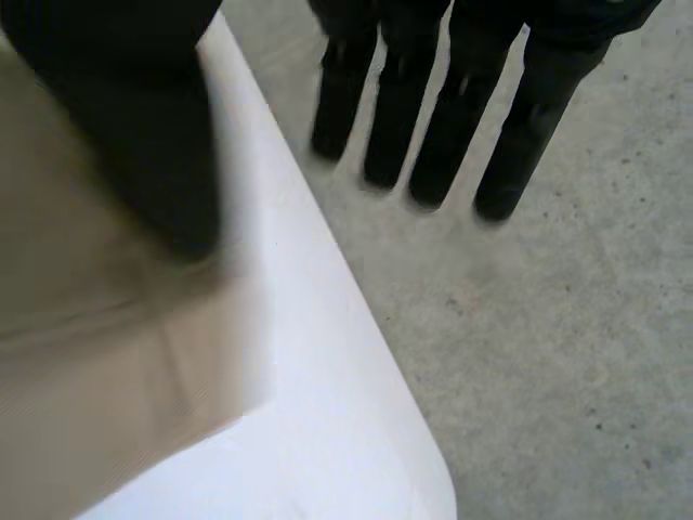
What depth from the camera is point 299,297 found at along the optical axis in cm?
37.5

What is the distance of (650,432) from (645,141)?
1.211 ft

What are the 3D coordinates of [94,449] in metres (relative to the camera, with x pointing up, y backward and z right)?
(-0.069, -0.150, -0.088)

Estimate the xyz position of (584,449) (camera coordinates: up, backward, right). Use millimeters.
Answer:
(-258, -566, 324)

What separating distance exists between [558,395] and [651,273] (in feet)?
0.64

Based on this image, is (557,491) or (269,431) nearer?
(269,431)

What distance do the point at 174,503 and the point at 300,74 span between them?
0.54 m

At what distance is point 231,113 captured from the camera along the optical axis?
1.418 ft

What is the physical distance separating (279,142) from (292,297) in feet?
0.91

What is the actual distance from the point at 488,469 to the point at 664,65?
1.832 ft

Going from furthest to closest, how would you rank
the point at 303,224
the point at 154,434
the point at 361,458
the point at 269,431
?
the point at 303,224
the point at 361,458
the point at 269,431
the point at 154,434

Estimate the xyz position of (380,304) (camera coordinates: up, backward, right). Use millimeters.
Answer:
(-68, -599, 53)

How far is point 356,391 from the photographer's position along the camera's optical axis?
40.3 centimetres

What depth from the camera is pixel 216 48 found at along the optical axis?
48.7 centimetres

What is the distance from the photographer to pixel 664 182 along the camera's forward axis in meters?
0.50

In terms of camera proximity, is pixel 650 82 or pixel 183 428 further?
pixel 650 82

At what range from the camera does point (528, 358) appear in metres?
0.56

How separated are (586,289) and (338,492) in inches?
16.51

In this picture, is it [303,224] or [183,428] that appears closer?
[183,428]

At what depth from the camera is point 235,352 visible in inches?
9.82

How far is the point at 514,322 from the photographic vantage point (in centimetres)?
56.3

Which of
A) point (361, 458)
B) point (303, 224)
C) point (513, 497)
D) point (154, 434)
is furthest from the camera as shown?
point (513, 497)

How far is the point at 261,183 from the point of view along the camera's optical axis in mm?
419
